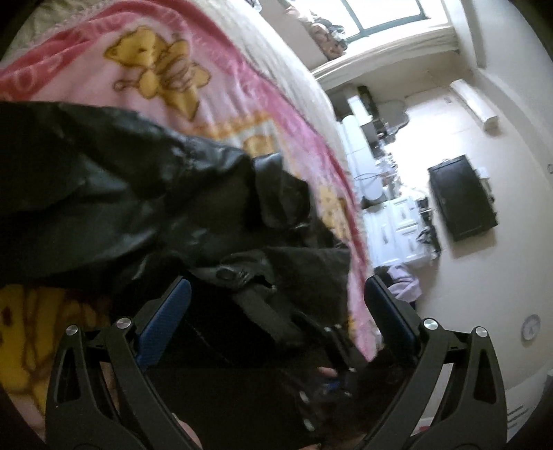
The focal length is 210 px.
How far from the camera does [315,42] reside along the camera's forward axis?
6.116 ft

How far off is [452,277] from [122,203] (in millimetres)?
1973

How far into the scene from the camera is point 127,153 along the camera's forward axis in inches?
6.04

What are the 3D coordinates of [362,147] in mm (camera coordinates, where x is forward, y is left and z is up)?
(1877, -834, 721)

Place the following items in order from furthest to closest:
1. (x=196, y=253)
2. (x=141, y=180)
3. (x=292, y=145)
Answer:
(x=292, y=145) > (x=196, y=253) > (x=141, y=180)

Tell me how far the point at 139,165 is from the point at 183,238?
0.268ft

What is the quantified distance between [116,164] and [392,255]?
5.384 ft

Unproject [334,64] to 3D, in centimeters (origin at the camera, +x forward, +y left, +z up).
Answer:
(200.5, -70.4, 189.1)

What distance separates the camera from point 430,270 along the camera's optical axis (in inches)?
55.44

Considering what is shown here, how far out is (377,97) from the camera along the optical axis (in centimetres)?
239.1

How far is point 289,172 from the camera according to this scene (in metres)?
0.458

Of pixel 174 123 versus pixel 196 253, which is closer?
pixel 196 253

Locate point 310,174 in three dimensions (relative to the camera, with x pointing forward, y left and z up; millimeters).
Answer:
(552, -89, 123)

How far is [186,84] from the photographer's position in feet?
0.847

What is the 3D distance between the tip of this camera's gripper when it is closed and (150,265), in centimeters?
10.4

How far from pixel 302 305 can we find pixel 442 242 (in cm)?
176.5

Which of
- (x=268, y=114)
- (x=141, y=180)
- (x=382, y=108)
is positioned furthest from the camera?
(x=382, y=108)

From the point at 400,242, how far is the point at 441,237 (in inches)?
19.12

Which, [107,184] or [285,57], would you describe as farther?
[285,57]

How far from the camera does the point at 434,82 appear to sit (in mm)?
1887

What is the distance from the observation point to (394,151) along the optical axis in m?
2.029

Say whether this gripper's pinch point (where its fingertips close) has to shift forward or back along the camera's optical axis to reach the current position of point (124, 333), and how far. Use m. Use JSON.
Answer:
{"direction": "back", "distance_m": 0.075}

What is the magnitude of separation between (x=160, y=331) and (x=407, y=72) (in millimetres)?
3314

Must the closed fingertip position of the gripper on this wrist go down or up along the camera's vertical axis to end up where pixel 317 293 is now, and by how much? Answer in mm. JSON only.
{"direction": "down", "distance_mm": 87}

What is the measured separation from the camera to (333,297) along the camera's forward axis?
1.210ft

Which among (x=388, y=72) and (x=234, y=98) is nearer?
(x=234, y=98)

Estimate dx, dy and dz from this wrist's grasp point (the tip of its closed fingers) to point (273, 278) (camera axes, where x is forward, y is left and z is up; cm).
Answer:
(14.1, 0.4, -4.0)
